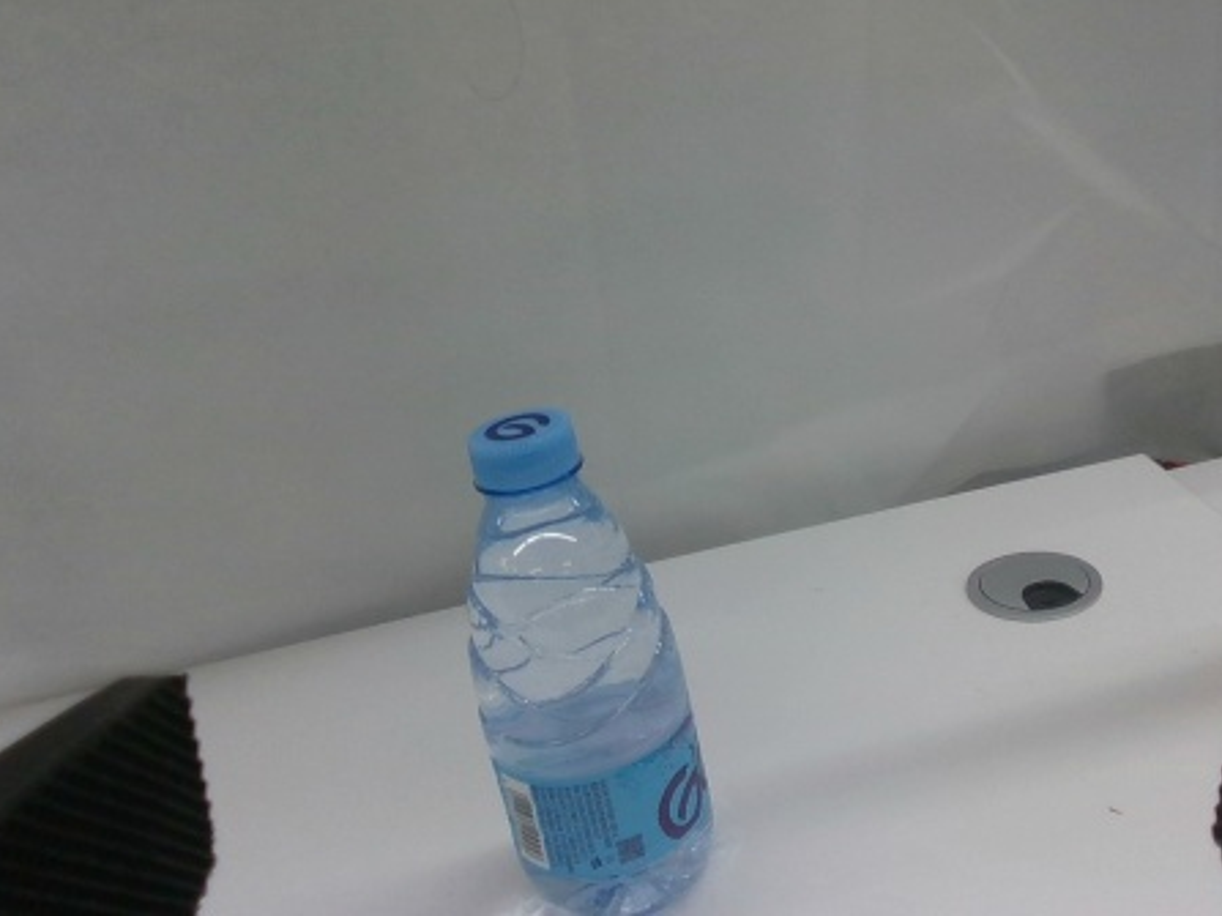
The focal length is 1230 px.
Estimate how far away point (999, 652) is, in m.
0.513
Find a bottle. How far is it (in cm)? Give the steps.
Position in the image: (575, 660)
Opposite edges: (476, 686), (674, 642)
Apparent size = sqrt((674 - 476)^2 + (686 - 642)^2) = 203 px
Actual size ≈ 6.3 cm
Depth = focal length * actual size / apparent size = 1230 * 6.3 / 203 = 38.2 cm
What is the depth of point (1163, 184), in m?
0.663
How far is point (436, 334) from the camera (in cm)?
59.9
